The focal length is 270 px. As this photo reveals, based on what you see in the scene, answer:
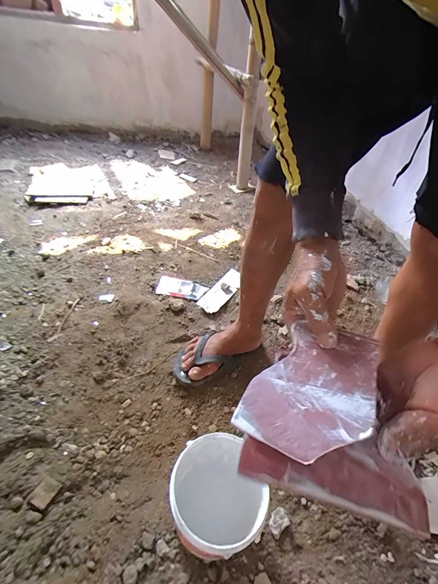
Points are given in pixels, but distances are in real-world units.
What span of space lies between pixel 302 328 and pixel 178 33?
1.957 metres

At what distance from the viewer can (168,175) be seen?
1671 mm

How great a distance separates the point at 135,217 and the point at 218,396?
94.2cm

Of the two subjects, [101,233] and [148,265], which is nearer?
[148,265]

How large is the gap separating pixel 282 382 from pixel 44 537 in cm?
52.2

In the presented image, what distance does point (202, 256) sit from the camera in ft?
3.617

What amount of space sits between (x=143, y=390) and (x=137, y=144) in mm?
1816

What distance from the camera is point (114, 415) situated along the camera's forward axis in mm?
635

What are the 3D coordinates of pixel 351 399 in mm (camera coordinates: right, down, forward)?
(128, 104, 264)

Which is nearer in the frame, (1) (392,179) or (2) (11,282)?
(2) (11,282)

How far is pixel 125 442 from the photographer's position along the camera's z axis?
601mm

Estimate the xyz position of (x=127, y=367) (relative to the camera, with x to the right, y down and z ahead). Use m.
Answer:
(-0.241, 0.200, 0.721)

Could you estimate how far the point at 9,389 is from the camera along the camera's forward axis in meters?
0.641

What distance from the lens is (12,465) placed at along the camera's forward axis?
54.4cm

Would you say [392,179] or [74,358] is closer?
[74,358]

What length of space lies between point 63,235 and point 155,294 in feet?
1.788

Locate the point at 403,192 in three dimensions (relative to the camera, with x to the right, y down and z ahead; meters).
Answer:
(0.736, -0.395, 1.085)

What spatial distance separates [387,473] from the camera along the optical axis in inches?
10.17

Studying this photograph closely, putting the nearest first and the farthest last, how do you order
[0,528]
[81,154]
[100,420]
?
[0,528], [100,420], [81,154]

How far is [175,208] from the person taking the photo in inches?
53.51

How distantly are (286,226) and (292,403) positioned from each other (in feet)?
1.144

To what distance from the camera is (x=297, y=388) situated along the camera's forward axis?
28.3cm

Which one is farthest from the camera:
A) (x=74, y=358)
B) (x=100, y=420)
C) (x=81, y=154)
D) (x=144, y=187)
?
(x=81, y=154)
